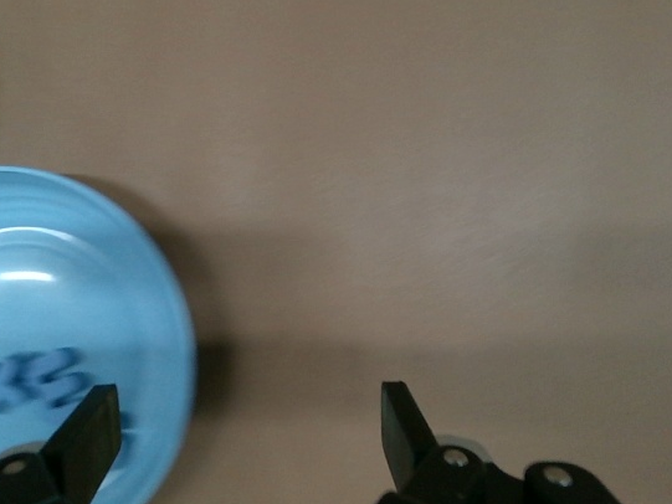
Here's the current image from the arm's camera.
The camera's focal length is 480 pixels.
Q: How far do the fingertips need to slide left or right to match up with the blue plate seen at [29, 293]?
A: Left 123 millimetres
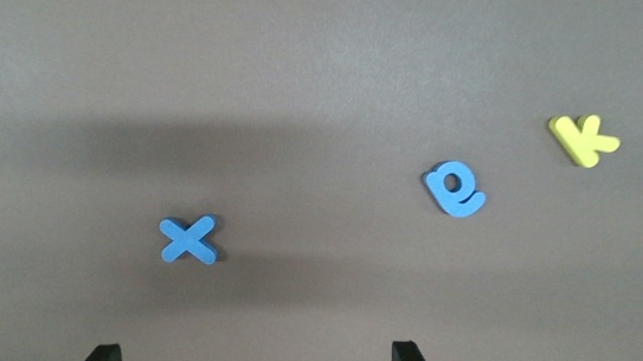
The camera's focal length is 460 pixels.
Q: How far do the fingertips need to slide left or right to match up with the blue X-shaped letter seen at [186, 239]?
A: Left 46 millimetres
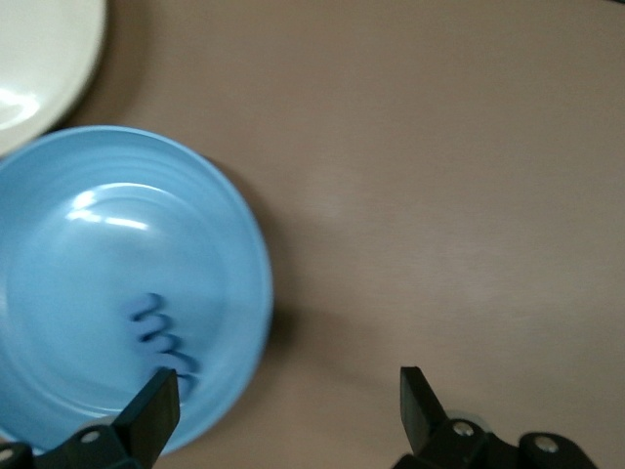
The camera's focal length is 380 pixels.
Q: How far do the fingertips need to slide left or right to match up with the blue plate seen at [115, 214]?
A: Left 116 millimetres
